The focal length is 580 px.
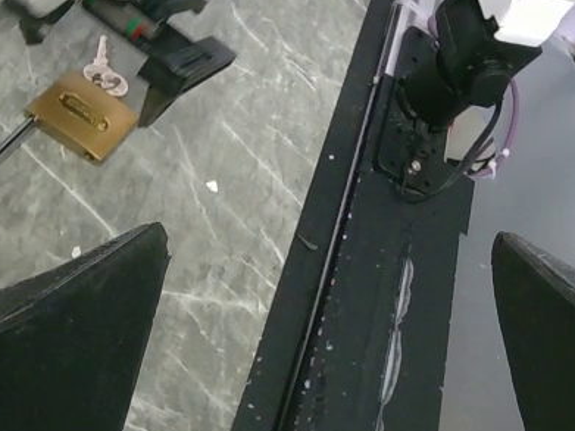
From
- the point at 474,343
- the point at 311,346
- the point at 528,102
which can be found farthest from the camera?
the point at 528,102

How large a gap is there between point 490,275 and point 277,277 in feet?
0.709

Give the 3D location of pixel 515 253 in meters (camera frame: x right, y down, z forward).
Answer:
(0.051, 0.009, 0.124)

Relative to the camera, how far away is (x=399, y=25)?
60.5cm

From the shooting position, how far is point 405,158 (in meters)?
0.523

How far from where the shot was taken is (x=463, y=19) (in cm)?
44.8

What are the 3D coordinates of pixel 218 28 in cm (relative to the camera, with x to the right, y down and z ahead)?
(-5.9, -16.1, 49.6)

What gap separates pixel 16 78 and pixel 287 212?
21.1cm

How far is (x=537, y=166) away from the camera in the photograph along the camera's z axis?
62.0cm

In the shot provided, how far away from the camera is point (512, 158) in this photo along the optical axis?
23.80 inches

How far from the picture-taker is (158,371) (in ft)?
1.227

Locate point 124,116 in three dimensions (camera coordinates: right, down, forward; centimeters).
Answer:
(-11.2, -6.9, 41.0)

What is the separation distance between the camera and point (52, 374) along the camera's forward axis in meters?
0.101

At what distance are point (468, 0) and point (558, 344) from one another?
1.349 feet

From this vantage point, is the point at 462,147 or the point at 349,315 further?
the point at 462,147

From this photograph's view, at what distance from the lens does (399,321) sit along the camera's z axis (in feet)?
1.509

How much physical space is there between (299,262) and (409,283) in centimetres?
9.7

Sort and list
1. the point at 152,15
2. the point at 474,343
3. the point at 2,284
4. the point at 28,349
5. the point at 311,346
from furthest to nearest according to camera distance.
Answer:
the point at 474,343
the point at 311,346
the point at 2,284
the point at 152,15
the point at 28,349

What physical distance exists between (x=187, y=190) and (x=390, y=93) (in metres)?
0.235

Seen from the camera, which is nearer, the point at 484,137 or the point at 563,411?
the point at 563,411

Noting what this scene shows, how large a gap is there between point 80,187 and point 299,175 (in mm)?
167

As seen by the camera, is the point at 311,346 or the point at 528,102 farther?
the point at 528,102

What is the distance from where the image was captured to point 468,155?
554 mm
